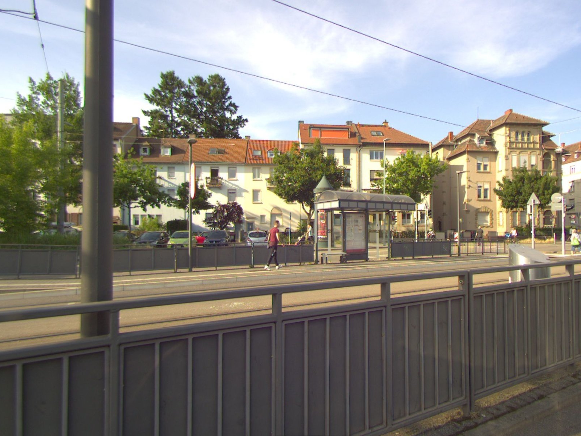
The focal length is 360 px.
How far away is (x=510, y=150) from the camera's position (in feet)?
158

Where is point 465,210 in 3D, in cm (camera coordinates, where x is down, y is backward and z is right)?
(-96, -4971, 2519)

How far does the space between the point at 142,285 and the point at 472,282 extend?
29.2ft

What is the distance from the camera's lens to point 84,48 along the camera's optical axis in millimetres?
1474

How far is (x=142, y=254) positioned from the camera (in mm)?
12473

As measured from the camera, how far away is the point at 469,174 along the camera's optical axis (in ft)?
164

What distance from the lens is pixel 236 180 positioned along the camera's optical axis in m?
48.6

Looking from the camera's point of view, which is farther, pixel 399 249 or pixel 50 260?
pixel 399 249

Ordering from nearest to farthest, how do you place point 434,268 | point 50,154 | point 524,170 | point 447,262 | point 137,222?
1. point 434,268
2. point 447,262
3. point 50,154
4. point 524,170
5. point 137,222

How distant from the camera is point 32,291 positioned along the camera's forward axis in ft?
28.6

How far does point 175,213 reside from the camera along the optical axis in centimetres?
4812

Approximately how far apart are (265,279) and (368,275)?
3.43m

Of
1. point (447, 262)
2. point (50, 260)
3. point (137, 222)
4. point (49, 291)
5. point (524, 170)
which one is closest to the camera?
point (49, 291)

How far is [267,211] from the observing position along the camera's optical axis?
160 feet

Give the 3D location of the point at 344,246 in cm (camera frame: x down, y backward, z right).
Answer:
(127, -1621, 249)

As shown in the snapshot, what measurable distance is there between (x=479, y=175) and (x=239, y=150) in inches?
1358

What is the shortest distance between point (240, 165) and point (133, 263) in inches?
1470

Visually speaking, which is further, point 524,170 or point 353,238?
point 524,170

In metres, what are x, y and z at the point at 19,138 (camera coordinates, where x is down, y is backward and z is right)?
(-4.20, -21.02, -15.00)

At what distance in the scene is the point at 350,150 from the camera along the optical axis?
4920cm

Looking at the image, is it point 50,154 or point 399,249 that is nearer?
point 399,249

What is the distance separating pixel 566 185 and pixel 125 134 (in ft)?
261

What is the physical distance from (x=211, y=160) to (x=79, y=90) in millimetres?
48237
